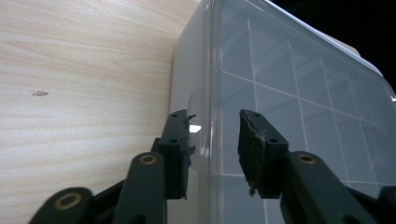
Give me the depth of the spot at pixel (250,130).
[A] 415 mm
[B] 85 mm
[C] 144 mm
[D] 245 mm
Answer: B
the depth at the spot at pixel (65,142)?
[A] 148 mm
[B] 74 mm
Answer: A
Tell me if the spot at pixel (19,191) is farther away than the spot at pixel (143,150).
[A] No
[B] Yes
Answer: A
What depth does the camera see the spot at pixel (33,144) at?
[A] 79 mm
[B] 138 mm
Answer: B
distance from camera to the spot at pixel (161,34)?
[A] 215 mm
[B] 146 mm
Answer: A
